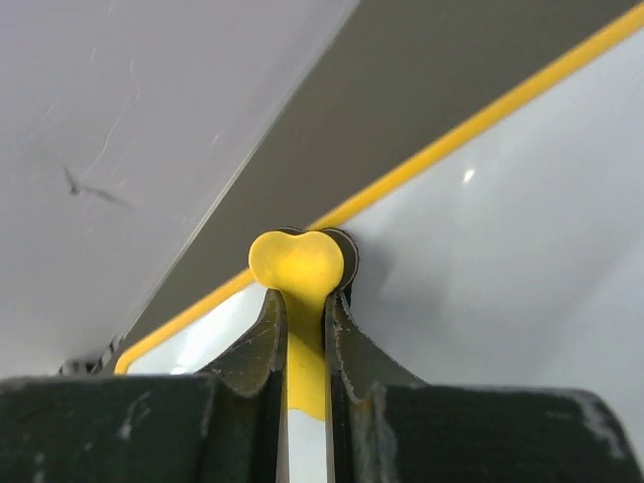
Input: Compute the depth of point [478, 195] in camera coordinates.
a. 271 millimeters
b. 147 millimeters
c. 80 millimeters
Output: b. 147 millimeters
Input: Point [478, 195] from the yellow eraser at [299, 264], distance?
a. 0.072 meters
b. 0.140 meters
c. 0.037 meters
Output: a. 0.072 meters
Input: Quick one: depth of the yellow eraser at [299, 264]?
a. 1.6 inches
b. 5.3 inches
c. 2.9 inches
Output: b. 5.3 inches
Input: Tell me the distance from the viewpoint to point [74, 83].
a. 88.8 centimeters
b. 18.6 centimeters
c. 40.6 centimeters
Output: c. 40.6 centimeters
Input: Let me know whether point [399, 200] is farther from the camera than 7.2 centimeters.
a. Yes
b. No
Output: a. Yes
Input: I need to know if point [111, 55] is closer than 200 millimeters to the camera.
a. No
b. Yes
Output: a. No
